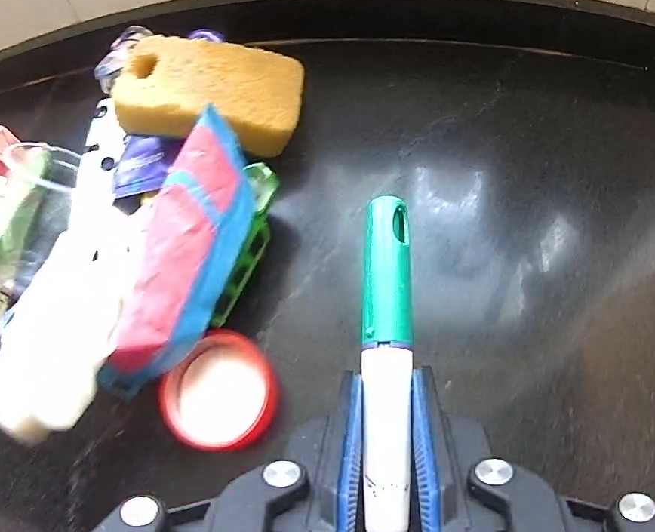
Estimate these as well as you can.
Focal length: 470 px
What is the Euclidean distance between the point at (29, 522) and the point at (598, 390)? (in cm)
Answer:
29.7 cm.
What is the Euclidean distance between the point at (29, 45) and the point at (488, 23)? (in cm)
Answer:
39.3 cm.
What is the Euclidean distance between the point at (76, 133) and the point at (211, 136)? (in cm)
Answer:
19.1 cm.
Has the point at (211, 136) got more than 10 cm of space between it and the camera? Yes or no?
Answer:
Yes.
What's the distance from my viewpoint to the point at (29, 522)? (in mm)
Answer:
185 mm.
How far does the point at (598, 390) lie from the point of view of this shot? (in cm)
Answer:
17.3 cm.
